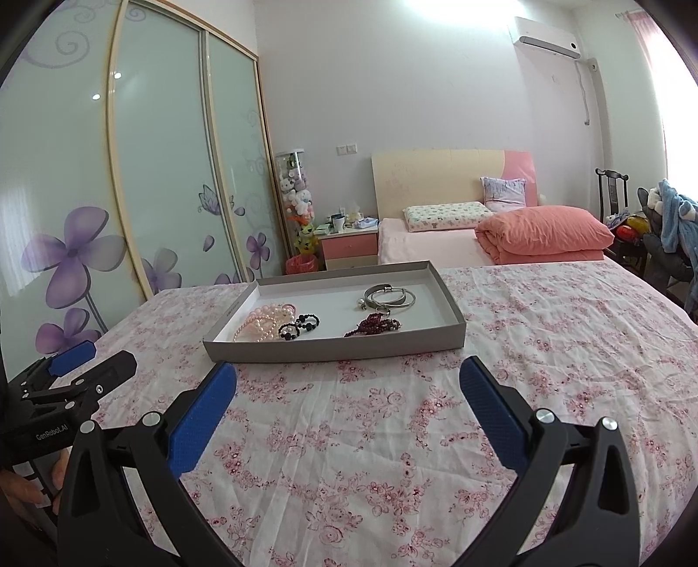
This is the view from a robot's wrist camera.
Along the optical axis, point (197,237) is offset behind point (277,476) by 1.13 m.
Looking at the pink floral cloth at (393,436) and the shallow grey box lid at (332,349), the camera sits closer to the pink floral cloth.
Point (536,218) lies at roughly 1.04 m from the camera.
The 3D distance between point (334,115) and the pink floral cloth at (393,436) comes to 2.38 m.
